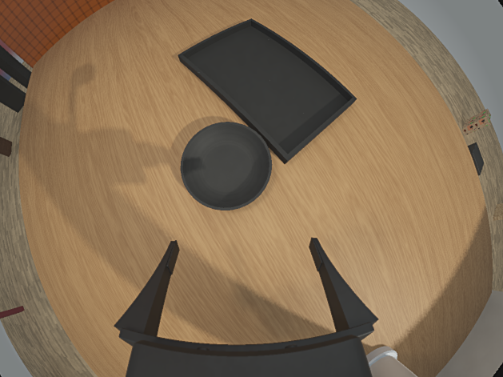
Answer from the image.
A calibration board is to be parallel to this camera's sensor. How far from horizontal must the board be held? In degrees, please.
9°.
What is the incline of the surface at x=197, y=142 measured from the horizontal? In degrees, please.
46°.
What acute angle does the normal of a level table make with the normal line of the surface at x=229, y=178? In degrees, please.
0°.
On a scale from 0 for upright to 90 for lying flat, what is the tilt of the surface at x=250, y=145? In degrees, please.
54°.
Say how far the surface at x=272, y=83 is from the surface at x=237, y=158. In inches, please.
5.0 inches.
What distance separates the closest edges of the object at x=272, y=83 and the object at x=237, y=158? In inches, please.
0.2 inches.
